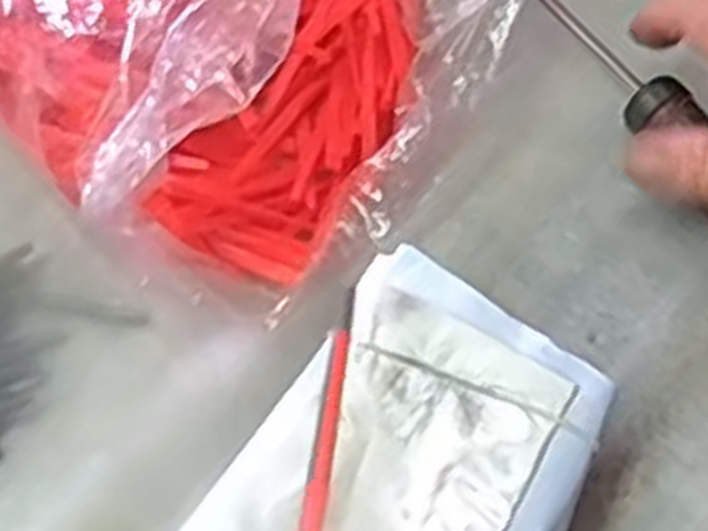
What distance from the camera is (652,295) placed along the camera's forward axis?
0.388 m

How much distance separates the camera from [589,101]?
1.373 ft

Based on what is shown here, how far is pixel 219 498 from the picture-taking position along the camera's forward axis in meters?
0.315

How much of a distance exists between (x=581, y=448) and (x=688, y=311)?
0.082 m

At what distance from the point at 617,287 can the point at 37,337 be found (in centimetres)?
19.2

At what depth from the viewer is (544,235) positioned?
0.402 metres

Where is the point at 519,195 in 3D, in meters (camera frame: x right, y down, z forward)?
(0.058, -0.025, 0.407)

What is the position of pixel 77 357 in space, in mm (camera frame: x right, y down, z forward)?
(-89, 29, 381)

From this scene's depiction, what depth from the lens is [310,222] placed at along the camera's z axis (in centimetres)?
38.8

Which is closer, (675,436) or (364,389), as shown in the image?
(364,389)

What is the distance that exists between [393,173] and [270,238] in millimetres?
46

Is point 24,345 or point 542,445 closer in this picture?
point 542,445

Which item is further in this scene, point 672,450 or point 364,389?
point 672,450

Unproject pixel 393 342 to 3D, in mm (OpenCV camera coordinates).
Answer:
(11, 22, 338)

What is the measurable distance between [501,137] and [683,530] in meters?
0.145

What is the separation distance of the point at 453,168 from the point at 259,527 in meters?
0.156

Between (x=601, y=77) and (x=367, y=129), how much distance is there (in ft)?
0.298

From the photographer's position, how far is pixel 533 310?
392 mm

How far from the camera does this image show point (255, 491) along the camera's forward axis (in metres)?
0.312

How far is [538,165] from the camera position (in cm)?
41.1

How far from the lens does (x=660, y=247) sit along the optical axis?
15.69 inches
